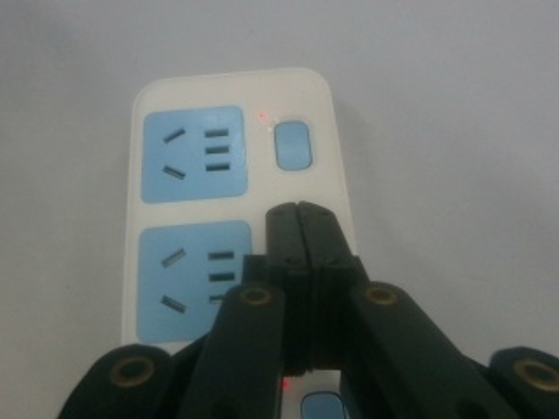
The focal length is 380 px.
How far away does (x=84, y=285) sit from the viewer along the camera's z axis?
0.456 ft

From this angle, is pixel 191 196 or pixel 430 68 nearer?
pixel 191 196

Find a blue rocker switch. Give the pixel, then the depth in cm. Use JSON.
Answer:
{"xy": [292, 144], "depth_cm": 12.6}

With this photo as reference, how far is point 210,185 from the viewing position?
0.395ft

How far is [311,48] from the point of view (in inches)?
6.90

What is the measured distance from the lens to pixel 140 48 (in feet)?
0.573

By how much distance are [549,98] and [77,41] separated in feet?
0.705

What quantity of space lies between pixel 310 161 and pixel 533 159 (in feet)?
0.324

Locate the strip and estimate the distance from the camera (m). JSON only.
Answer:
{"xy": [158, 91], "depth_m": 0.133}

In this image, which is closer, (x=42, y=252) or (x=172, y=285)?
(x=172, y=285)

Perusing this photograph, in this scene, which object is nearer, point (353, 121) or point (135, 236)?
point (135, 236)

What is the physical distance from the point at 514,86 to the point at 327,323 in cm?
15.0

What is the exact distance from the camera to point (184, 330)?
10.6 centimetres

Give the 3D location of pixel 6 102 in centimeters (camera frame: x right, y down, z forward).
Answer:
(-12.3, -4.8, 16.5)

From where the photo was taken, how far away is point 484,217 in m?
0.149

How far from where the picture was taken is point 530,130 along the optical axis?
0.162 meters

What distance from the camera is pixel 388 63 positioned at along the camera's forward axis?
0.173m

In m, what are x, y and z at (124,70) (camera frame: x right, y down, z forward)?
(-0.071, -0.064, 0.170)

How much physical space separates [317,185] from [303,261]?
0.154ft
